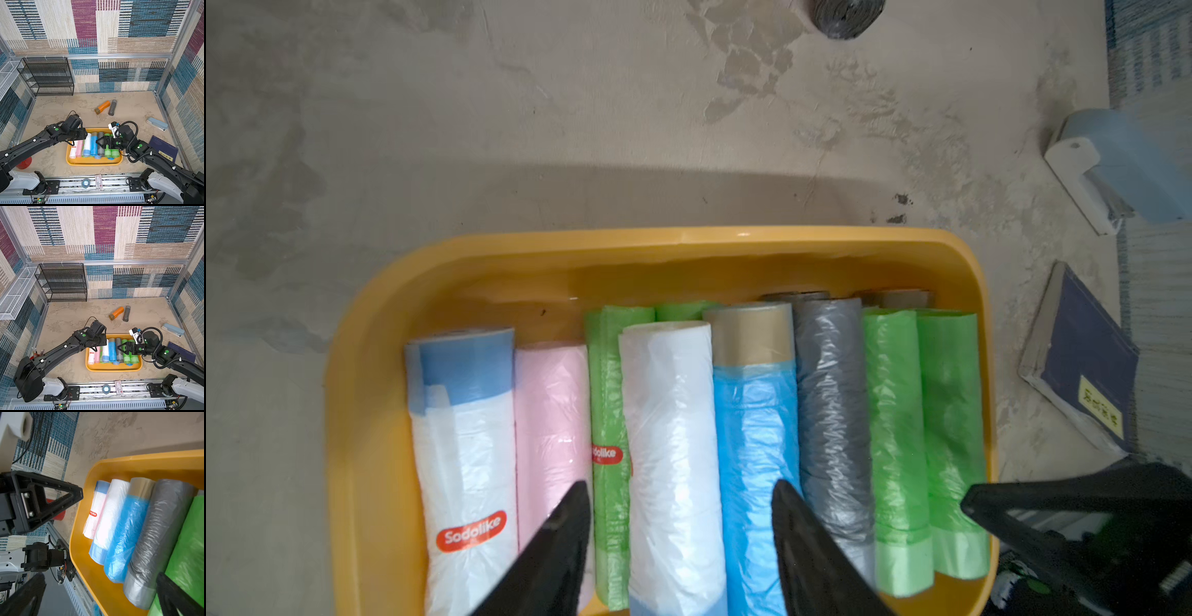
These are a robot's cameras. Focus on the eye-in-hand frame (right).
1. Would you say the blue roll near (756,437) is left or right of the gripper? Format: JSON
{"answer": "right"}
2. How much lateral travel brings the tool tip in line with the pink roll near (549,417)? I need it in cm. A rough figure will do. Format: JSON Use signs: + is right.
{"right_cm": -7}
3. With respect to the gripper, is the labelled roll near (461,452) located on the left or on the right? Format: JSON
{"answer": "left"}
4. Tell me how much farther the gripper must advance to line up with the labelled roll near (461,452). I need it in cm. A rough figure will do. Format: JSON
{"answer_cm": 5}
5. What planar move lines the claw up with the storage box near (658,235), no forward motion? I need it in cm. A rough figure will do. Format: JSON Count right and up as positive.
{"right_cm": -1, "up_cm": 4}
